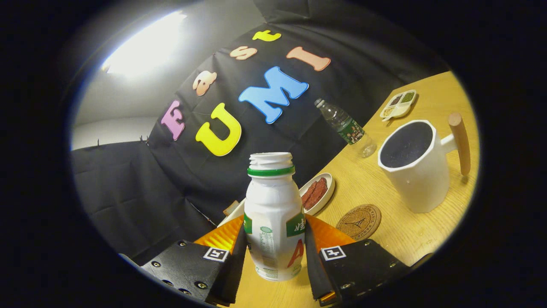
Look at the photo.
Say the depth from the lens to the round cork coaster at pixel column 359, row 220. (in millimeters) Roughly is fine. 156
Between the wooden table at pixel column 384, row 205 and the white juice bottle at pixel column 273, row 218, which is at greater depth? wooden table
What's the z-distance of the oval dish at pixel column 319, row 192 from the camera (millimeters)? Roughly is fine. 329
